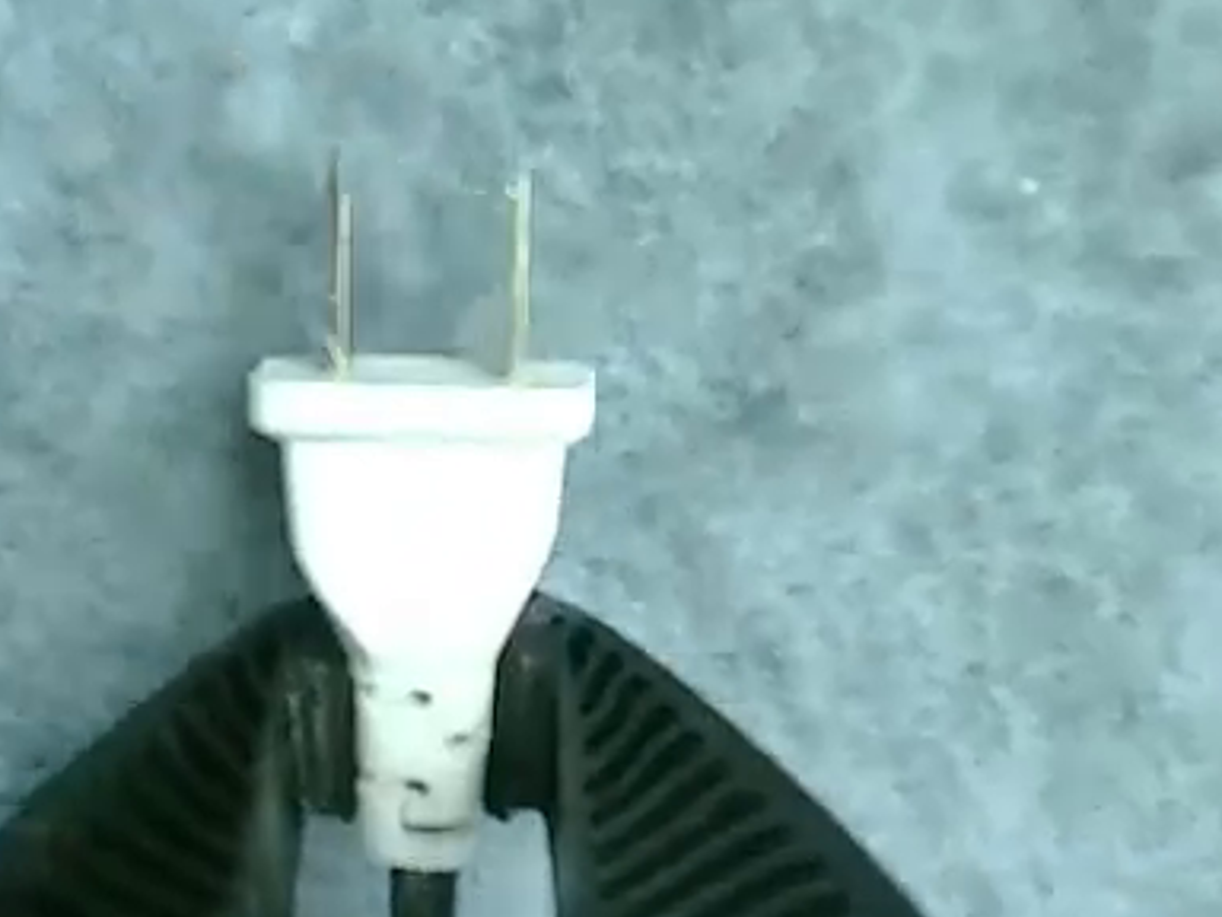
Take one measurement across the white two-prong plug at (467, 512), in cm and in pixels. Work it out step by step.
Real size ≈ 2.0 cm
Endpoints: (298, 560), (562, 487)
Size in the image = sqrt((562 - 298)^2 + (560 - 487)^2) = 274 px
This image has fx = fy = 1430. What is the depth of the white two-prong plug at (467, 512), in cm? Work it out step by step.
Distance = focal length * real size / size in the image = 1430 * 2.0 / 274 = 10.4 cm
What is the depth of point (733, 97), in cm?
10.5
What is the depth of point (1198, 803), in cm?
13.2
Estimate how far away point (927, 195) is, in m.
0.107
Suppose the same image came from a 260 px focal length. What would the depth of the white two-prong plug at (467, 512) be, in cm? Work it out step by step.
Distance = focal length * real size / size in the image = 260 * 2.0 / 274 = 1.9 cm
